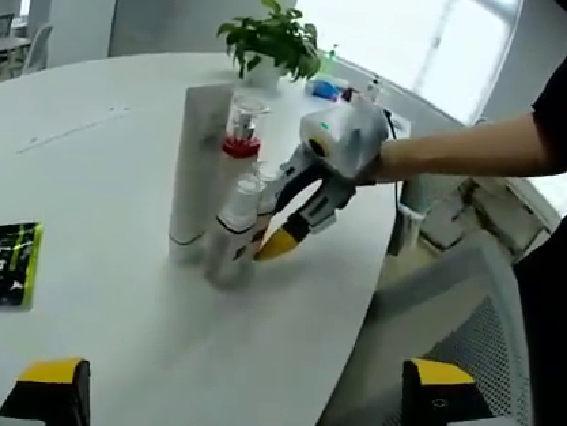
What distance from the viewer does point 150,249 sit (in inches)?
11.53

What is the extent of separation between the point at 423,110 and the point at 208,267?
2.402 meters

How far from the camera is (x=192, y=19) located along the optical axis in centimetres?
240.8

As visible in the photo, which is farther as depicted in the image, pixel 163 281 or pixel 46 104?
pixel 46 104

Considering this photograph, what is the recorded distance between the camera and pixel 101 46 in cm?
223.3

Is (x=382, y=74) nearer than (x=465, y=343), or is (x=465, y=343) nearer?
(x=465, y=343)

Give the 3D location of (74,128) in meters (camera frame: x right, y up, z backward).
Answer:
(-0.394, 0.174, -0.431)

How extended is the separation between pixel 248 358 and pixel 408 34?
2.560 m

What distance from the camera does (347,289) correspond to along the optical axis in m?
0.355

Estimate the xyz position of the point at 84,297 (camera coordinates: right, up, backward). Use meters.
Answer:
(-0.187, -0.079, -0.218)

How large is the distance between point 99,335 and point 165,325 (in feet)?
0.206

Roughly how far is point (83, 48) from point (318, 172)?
3114 millimetres

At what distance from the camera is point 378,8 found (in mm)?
1879

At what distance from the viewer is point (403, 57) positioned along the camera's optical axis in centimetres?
201.3

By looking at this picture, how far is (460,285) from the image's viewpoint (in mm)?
265

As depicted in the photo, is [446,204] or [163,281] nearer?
[163,281]

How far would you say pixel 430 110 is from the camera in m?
2.082

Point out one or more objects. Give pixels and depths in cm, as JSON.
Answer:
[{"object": "potted plant", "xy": [272, 42], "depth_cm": 87.8}, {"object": "white bench", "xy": [72, 181], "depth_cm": 32.7}]
